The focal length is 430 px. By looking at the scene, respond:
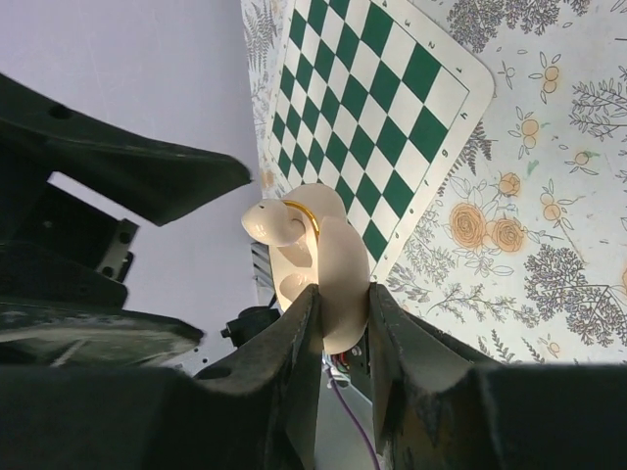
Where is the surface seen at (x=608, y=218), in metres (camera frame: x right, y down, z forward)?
(0.184, -0.010, 0.248)

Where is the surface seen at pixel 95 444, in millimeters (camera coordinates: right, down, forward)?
(-16, 15, 31)

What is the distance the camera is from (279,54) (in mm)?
589

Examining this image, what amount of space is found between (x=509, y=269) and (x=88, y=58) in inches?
26.57

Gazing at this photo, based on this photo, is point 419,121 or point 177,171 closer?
point 177,171

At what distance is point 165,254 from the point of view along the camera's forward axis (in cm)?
79.4

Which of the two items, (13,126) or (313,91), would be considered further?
(313,91)

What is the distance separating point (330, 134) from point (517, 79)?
261 mm

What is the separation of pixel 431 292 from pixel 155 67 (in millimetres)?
588

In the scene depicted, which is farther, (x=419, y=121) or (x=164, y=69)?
(x=164, y=69)

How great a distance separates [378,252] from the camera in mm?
475

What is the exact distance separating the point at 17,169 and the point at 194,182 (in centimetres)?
7.4

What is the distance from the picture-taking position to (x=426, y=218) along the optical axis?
395 mm

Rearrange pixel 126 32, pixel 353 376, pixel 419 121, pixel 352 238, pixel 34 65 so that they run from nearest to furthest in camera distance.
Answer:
pixel 352 238 < pixel 419 121 < pixel 353 376 < pixel 34 65 < pixel 126 32

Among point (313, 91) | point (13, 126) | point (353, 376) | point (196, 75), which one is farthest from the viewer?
point (196, 75)

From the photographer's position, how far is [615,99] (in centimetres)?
23.2

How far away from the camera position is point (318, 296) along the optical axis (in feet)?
0.430

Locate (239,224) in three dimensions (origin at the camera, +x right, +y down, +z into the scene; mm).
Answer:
(-144, -20, 854)

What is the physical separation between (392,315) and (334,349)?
46mm

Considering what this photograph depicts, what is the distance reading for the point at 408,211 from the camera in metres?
0.416

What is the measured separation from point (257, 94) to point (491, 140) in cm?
46.4

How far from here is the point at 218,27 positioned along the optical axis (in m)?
0.751

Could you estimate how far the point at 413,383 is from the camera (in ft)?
0.202

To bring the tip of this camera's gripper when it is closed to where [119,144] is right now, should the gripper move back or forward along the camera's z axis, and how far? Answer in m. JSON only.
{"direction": "forward", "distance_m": 0.024}

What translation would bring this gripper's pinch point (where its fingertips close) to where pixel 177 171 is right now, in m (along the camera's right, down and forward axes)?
(-0.065, -0.045, 0.024)

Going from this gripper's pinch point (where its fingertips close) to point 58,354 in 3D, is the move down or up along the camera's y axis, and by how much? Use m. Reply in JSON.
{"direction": "down", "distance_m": 0.023}

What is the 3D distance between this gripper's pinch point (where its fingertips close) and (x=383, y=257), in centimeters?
32.8
